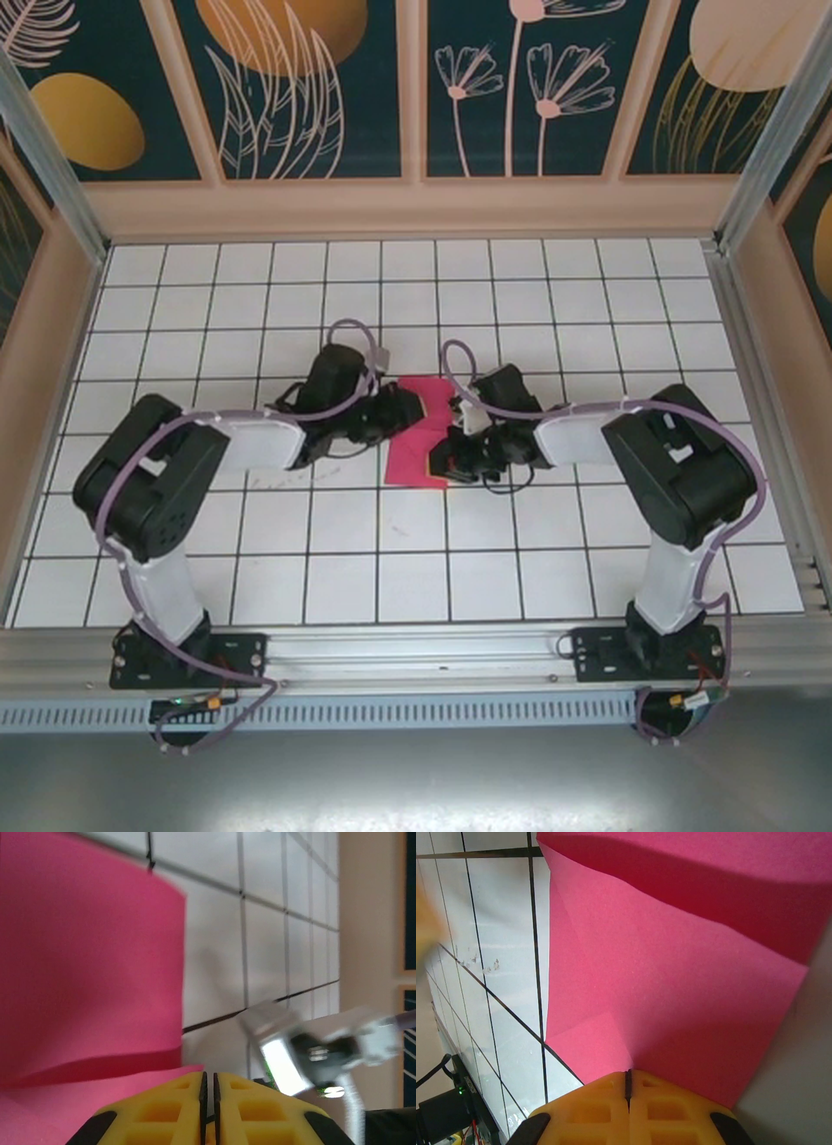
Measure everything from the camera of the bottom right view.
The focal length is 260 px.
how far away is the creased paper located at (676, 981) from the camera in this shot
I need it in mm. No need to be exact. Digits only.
71

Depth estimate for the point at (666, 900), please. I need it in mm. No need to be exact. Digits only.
67

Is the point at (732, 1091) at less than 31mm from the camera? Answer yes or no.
No.

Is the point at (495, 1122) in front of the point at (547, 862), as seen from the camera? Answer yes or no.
No.

